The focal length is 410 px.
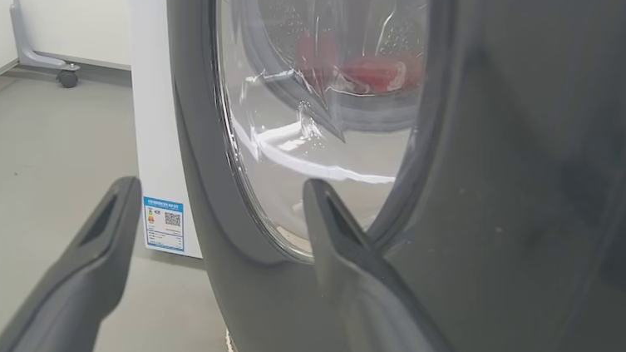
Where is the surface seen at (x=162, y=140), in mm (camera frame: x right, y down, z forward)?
(-192, -43, 506)

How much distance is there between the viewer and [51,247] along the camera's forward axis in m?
0.614

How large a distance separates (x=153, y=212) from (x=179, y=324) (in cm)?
15.7

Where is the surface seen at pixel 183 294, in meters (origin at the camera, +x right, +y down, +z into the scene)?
(-0.190, 0.176, 0.603)

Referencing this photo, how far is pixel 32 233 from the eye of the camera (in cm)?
63.1

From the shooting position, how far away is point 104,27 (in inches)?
38.13

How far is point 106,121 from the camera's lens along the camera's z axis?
94.4 centimetres

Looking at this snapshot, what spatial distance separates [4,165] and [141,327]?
20.16 inches

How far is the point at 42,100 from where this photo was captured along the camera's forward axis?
3.226 ft

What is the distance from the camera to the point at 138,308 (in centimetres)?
56.7

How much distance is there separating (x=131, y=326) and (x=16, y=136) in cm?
60.3

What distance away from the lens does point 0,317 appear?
0.504m

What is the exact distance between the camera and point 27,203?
0.685 metres

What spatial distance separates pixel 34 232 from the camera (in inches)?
25.01

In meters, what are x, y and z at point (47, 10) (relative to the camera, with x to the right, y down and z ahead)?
(-0.694, -0.432, 0.930)

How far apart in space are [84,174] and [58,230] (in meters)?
0.164
